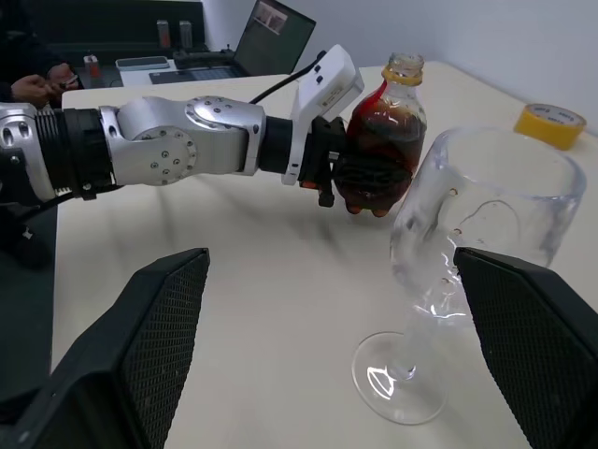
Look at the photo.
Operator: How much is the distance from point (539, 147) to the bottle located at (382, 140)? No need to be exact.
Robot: roughly 0.17 m
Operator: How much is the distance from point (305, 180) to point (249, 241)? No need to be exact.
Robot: roughly 0.08 m
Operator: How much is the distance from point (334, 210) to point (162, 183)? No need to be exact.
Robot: roughly 0.18 m
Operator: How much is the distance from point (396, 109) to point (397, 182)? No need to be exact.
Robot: roughly 0.07 m
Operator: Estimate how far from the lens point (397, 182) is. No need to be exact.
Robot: roughly 0.34 m
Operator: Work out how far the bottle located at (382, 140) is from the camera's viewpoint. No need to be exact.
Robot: roughly 0.32 m
